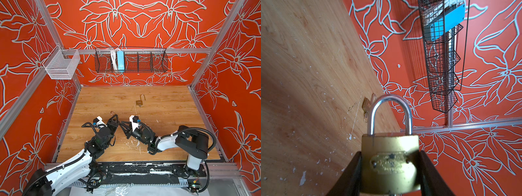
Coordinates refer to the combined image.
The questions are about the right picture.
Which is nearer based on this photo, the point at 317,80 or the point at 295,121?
the point at 295,121

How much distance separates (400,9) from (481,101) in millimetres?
694

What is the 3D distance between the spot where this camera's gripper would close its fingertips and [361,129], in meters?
0.322

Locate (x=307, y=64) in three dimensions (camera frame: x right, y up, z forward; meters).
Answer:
(-0.185, 0.069, 0.235)

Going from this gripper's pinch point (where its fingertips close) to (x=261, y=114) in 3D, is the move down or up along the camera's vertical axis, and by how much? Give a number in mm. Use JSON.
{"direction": "up", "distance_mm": 25}

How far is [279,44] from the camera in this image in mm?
190

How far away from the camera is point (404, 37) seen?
1.661 ft

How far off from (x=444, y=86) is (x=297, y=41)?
2.067 ft

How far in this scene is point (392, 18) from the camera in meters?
0.460

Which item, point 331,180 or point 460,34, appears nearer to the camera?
point 331,180

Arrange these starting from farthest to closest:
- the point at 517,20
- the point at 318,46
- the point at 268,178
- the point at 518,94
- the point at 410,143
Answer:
the point at 518,94 → the point at 517,20 → the point at 318,46 → the point at 268,178 → the point at 410,143

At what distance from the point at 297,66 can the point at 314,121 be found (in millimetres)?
109

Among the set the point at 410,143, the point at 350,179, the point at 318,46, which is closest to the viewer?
the point at 350,179

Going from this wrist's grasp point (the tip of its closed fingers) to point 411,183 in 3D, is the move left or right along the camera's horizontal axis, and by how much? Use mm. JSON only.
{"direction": "right", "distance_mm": 18}

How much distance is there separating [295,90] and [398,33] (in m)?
0.449

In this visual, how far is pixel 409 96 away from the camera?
73.3cm

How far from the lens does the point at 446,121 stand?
2.861 feet

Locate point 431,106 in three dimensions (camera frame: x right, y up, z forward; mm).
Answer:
(277, -52, 778)

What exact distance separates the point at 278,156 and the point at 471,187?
0.870 meters

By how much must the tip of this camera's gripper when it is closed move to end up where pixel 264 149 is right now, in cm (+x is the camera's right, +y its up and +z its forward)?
(-17.9, -2.1, 5.9)

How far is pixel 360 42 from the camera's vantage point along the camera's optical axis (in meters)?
0.489

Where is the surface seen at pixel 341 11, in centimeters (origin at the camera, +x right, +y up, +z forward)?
(-18.2, 29.4, 38.4)

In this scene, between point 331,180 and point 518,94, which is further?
point 518,94

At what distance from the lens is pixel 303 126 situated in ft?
0.685

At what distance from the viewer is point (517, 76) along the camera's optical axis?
57.8cm

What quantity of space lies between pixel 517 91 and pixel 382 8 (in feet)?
2.770

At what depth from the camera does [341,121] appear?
30.8 centimetres
